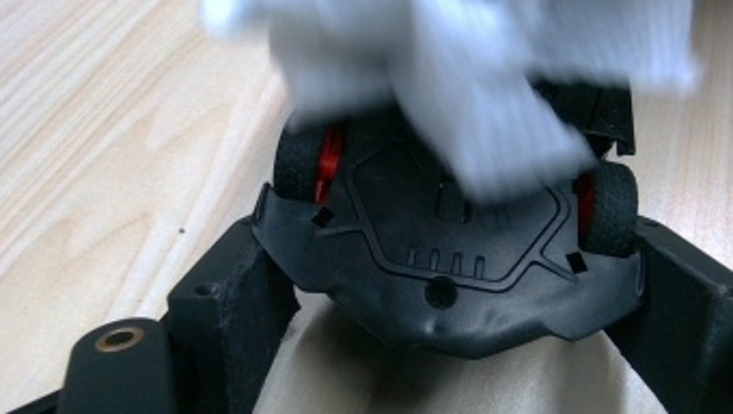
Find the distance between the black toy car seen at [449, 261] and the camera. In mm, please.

72

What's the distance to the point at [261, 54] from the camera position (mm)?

160

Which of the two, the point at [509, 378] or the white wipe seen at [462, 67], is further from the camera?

point at [509, 378]

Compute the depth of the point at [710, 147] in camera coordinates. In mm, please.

120

